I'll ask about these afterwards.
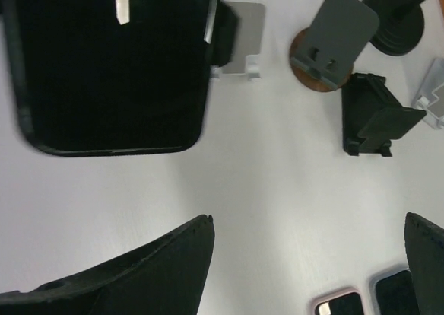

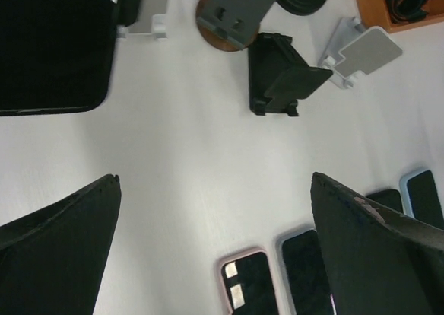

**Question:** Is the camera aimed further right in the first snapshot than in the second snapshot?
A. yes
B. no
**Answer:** B

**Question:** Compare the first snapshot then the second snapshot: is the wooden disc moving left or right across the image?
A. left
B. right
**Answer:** A

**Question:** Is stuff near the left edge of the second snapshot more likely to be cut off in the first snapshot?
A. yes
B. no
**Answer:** B

